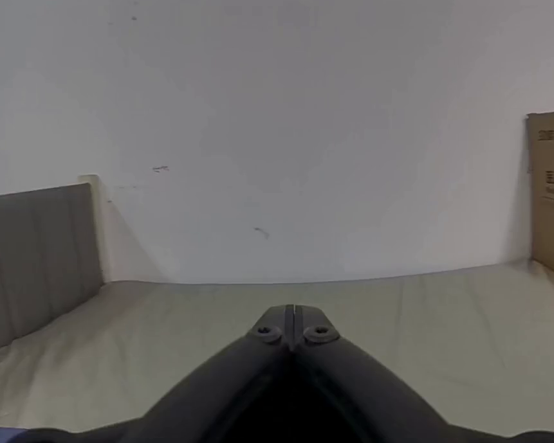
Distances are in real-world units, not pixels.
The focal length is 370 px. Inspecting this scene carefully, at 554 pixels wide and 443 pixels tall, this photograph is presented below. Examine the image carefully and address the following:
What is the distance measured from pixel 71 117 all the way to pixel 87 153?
0.518ft

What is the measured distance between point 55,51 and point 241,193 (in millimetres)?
956

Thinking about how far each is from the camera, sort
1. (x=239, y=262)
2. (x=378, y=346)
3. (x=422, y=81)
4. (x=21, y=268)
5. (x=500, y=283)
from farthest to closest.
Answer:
(x=239, y=262), (x=422, y=81), (x=500, y=283), (x=21, y=268), (x=378, y=346)

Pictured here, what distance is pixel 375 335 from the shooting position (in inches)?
31.53

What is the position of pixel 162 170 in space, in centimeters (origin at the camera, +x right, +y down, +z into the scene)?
(-39.5, -16.8, 121.6)

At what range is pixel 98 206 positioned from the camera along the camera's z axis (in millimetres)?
1253

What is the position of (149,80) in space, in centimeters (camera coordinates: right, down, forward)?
(-45.2, -47.8, 116.1)

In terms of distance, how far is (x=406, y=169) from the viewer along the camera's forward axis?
3.685 ft

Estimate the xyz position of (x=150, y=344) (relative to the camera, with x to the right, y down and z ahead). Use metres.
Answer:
(-0.292, 0.297, 0.809)

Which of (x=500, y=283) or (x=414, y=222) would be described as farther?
(x=414, y=222)

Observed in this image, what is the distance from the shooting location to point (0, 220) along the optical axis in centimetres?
77.3

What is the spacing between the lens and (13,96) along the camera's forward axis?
1.231 meters

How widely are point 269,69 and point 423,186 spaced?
63.4 cm

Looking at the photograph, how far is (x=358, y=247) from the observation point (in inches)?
46.76

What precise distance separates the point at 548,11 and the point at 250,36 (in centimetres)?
112.3

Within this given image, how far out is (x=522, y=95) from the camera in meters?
1.026

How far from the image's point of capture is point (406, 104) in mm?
1082

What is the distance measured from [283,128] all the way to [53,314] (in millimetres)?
917

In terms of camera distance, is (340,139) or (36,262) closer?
(36,262)

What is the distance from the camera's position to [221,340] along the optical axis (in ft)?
2.733

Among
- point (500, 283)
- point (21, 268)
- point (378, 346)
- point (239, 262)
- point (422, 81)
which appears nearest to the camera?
point (378, 346)

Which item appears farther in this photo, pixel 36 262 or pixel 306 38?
pixel 306 38

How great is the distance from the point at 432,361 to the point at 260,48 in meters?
1.019
